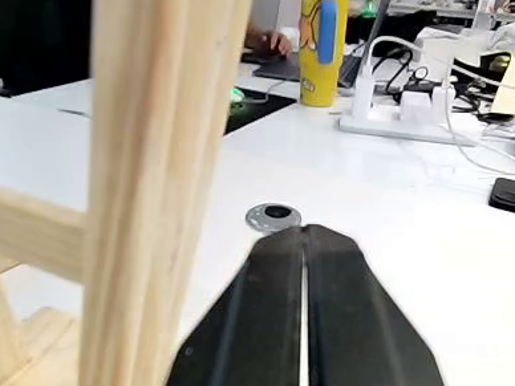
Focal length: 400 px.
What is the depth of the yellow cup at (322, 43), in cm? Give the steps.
Physical size ≈ 7.3 cm
Edges: (300, 42), (342, 45)
Apparent size = √((342 − 300)² + (45 − 42)²) = 42 px
Depth = focal length × physical size / apparent size = 400 × 7.3 / 42 = 69.5 cm
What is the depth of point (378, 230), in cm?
36.2
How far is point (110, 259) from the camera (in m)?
0.108
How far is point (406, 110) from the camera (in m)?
0.620
